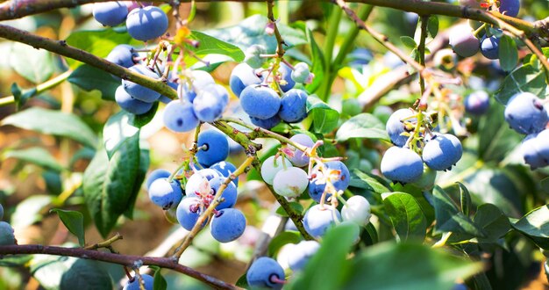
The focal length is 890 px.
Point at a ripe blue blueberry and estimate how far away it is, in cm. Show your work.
Location: (525, 113)
Edges: (509, 99), (545, 127)
Size in the image = √((545 - 509)² + (127 - 99)²) = 46 px
Actual size ≈ 1.5 cm
Depth = focal length × actual size / size in the image = 890 × 1.5 / 46 = 29.0 cm
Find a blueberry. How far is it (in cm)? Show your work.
Location: (146, 23)
Edges: (126, 26), (167, 20)
Size in the image = √((167 - 126)² + (26 - 20)²) = 41 px
Actual size ≈ 1.5 cm
Depth = focal length × actual size / size in the image = 890 × 1.5 / 41 = 32.6 cm
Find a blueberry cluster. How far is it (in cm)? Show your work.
Location: (202, 189)
Edges: (198, 134), (221, 242)
Size in the image = √((221 - 198)² + (242 - 134)²) = 110 px
Actual size ≈ 3.8 cm
Depth = focal length × actual size / size in the image = 890 × 3.8 / 110 = 30.7 cm
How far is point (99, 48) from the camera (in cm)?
40.9
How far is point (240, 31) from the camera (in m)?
0.40
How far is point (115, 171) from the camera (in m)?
0.41
